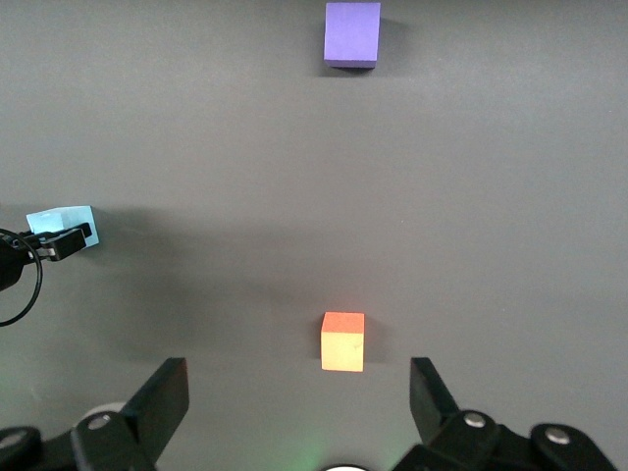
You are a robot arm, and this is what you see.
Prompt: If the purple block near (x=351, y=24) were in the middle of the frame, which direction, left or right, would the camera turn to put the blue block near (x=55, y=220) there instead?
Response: Left

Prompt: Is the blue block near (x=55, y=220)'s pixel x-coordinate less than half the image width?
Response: Yes

